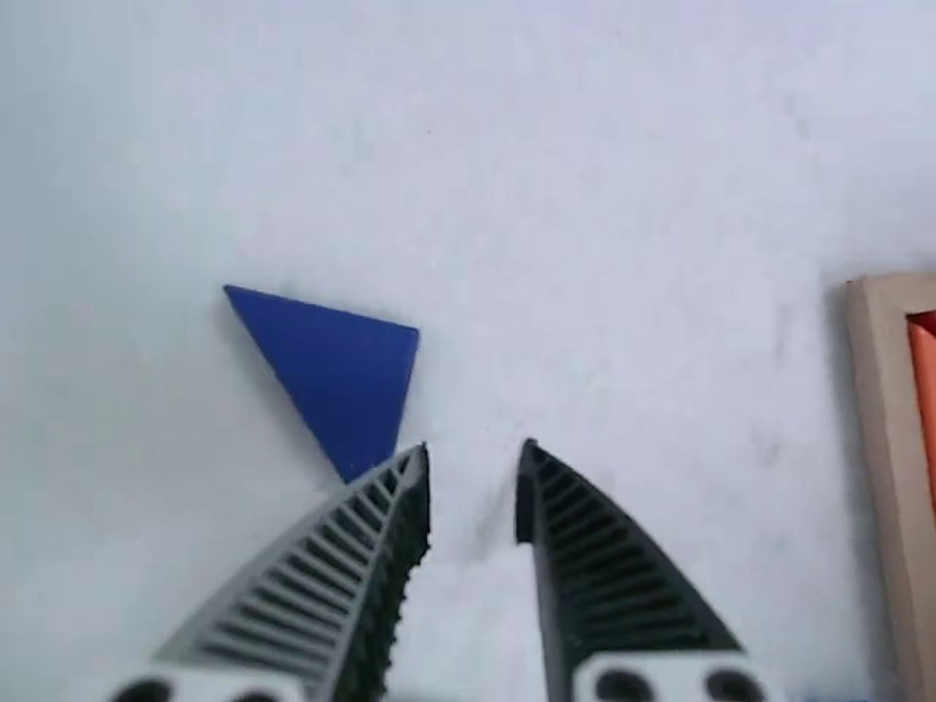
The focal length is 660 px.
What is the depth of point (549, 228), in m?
0.160
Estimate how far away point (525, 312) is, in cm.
15.9
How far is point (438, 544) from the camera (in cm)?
15.5
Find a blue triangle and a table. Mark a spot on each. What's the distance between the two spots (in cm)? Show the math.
Blue triangle: pixel (332, 366), depth ≈ 14.9 cm
Table: pixel (614, 148), depth ≈ 16.2 cm
Gap in the image plane ≈ 8.5 cm
Depth gap = 16.2 − 14.9 = 1.3 cm
Straight-line distance = √(gap in the image plane² + depth gap²) = √(8.5² + 1.3²) = 8.6 cm
